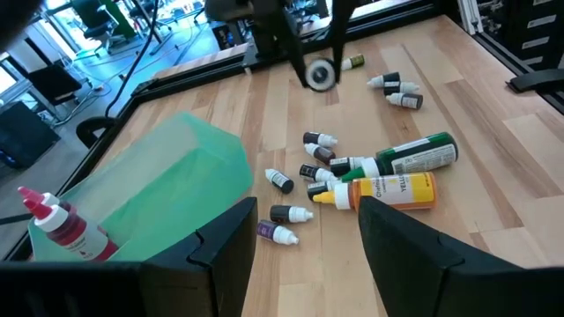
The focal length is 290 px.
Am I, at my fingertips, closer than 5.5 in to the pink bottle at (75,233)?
nope
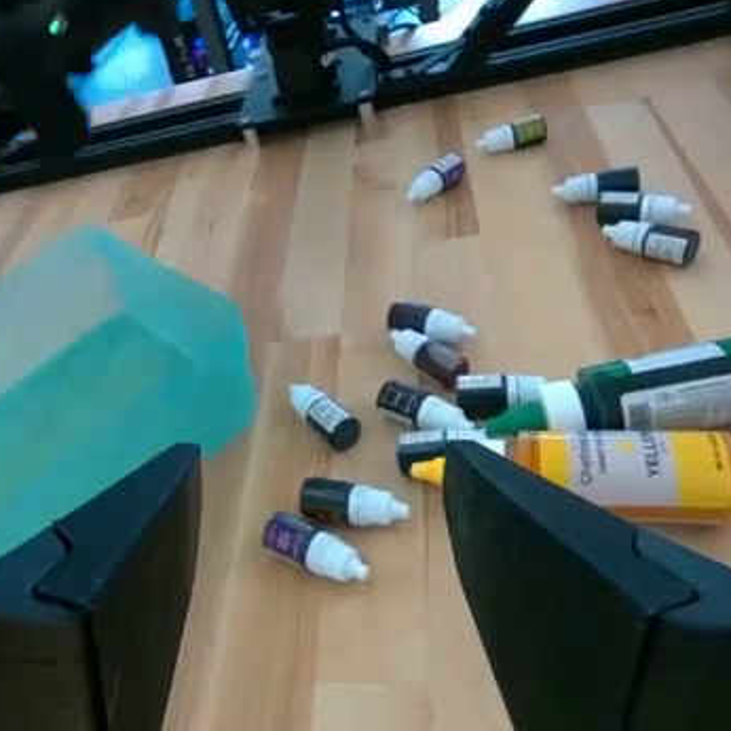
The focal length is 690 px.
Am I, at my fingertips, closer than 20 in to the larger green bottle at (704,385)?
yep
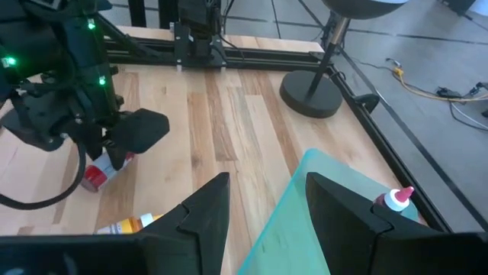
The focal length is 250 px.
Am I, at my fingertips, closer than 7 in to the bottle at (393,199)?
nope
